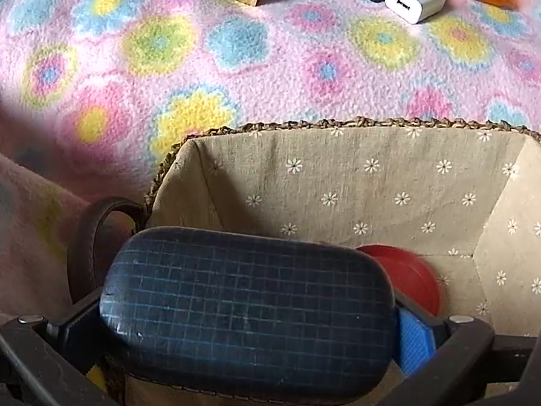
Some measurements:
A grasp on the dark blue checked case at (246, 309) requires a jaw opening of about 0.043 m.
The estimated depth of the dark blue checked case at (246, 309) from the camera is 0.113 m.
The camera is separated from the cloth-lined wicker basket at (367, 182) by 0.265 m.
